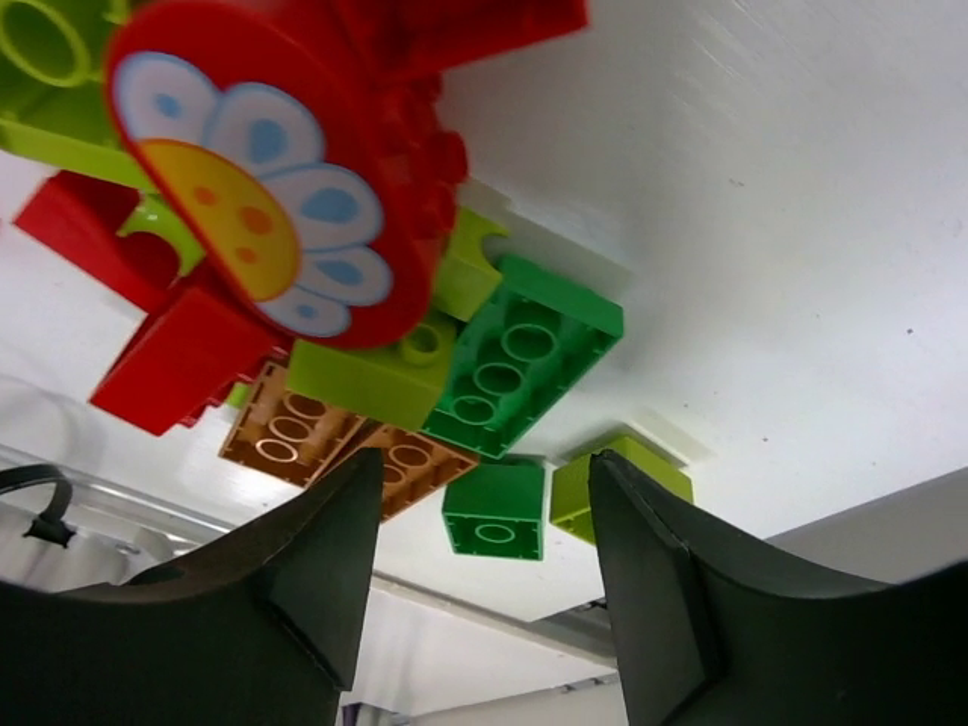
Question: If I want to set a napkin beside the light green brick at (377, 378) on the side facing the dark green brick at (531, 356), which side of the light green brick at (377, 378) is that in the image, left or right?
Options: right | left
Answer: right

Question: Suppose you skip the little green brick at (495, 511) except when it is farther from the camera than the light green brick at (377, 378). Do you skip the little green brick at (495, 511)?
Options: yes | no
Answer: no

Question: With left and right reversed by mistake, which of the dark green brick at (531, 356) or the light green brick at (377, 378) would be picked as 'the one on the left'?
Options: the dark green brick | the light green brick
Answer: the dark green brick

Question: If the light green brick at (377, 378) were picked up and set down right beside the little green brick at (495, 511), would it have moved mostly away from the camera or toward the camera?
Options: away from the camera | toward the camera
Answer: away from the camera

